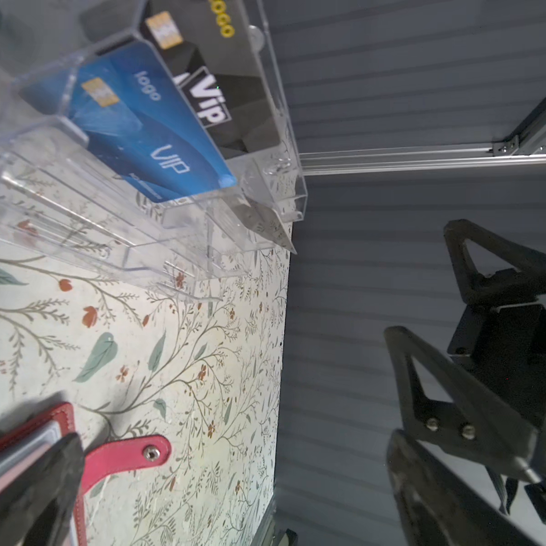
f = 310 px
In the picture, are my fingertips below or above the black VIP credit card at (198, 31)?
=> below
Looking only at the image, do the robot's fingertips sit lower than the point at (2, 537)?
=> no
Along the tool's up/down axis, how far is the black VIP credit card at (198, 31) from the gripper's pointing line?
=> up by 111 millimeters
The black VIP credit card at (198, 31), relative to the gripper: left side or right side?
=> left
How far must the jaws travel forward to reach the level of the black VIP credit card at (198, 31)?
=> ~71 millimeters
